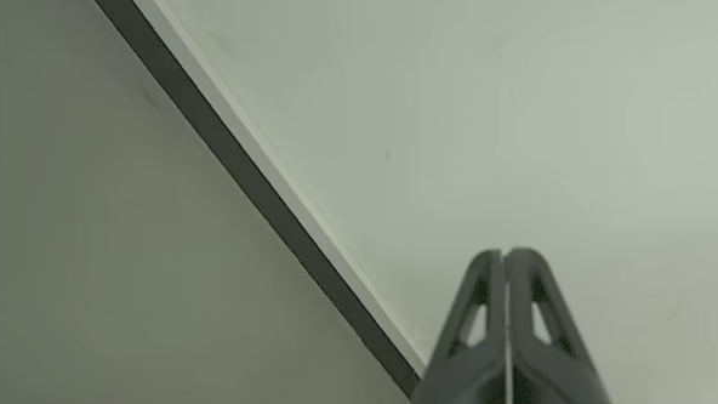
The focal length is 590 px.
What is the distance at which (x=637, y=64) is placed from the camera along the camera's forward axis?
0.57 metres

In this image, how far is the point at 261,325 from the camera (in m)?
0.76

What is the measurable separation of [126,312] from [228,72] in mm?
280

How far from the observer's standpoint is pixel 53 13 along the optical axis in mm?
672

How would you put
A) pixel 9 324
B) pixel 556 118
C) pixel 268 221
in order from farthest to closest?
1. pixel 268 221
2. pixel 556 118
3. pixel 9 324

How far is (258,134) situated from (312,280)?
0.741ft

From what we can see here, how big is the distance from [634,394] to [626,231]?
0.30 m

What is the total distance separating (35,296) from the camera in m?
0.56

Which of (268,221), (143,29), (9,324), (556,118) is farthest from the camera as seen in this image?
(268,221)

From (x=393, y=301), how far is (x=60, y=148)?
0.44 meters

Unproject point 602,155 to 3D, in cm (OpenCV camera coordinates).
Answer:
(27.4, -5.3, 63.3)

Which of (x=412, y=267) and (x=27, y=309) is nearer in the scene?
(x=27, y=309)

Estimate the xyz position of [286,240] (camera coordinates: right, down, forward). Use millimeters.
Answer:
(-91, 53, 828)

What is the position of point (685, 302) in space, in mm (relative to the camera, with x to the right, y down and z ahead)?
(426, 133, 704)

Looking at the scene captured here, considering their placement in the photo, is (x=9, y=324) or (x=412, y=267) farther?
(x=412, y=267)

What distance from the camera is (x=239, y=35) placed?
68.9 centimetres

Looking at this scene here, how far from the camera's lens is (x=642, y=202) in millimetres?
649

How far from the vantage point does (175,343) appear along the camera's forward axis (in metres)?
0.65

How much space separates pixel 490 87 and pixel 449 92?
46 mm

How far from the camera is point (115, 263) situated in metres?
0.63

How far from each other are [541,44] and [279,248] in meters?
0.44

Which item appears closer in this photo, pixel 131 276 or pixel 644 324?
pixel 131 276

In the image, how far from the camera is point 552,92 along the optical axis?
2.013 feet
